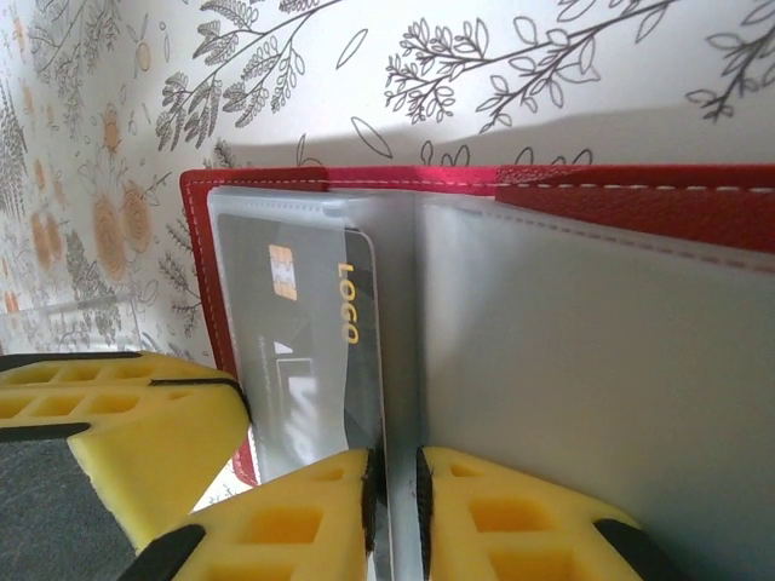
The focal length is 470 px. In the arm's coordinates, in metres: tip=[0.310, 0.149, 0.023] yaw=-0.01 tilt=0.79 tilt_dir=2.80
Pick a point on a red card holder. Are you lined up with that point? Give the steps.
Red card holder: pixel (711, 205)
Spot straight below the gripper: (397, 470)
Error right in the picture ≈ 0.046 m
Error up in the picture ≈ 0.051 m
Picture right, in the arm's axes = (cos(yaw), sin(yaw)) = (cos(-0.01), sin(-0.01)) = (1.000, -0.010)
Picture up, in the arm's axes = (-sin(yaw), cos(yaw)) = (0.010, 1.000)
Move = error right * picture right + error up * picture up = 0.046 * (1.000, -0.010) + 0.051 * (0.010, 1.000) = (0.047, 0.051) m
Goal = tip + move = (0.310, 0.149) + (0.047, 0.051) = (0.357, 0.200) m
Length of the move = sqrt(0.047^2 + 0.051^2) = 0.069 m
Lined up (within 0.02 m)? 0.069 >= 0.02, so no
